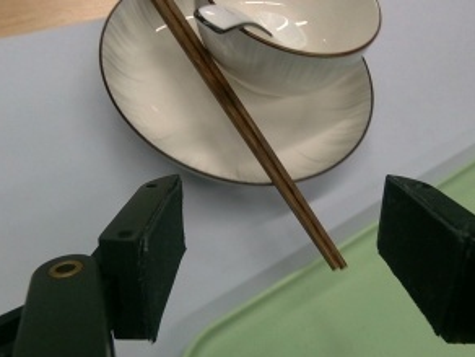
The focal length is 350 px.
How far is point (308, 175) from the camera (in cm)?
21.1
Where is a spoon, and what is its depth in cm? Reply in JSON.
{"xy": [225, 20], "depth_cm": 16.2}
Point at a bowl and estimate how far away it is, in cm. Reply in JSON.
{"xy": [288, 62], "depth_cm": 19.0}
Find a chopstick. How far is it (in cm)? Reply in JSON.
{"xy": [296, 198], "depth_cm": 19.3}
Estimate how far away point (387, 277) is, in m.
0.221
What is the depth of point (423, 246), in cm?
8.4
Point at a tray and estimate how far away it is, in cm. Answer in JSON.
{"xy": [332, 331], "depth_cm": 20.0}
